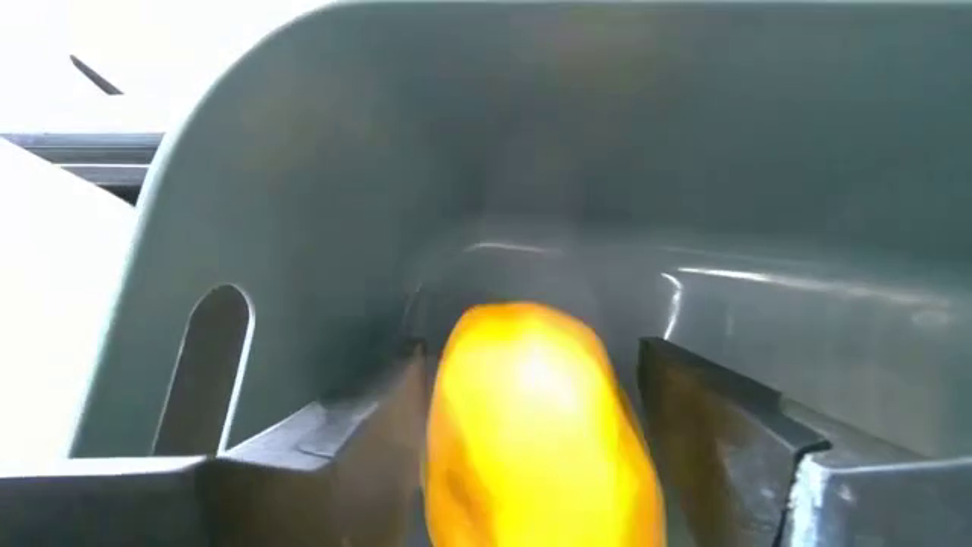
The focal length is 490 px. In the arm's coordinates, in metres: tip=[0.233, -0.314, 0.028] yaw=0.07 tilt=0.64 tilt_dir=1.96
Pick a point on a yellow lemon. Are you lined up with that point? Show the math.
Yellow lemon: at (530, 433)
Where the gripper would land, going straight down: (542, 358)
Offset right in the picture ≈ -0.001 m
Offset up in the picture ≈ -0.015 m
Picture right, in the arm's axes = (cos(yaw), sin(yaw)) = (cos(0.07), sin(0.07)) = (0.998, 0.070)
Picture up, in the arm's axes = (-sin(yaw), cos(yaw)) = (-0.070, 0.998)
Move = offset right · picture right + offset up · picture up = -0.001 · (0.998, 0.070) + (-0.015) · (-0.070, 0.998) = (0.000, -0.015) m
Target = tip + move = (0.233, -0.314) + (0.000, -0.015) = (0.233, -0.329) m
Length of the move = √(0.000² + (-0.015)²) = 0.015 m
Lined up (within 0.02 m)? 0.015 < 0.02, so yes
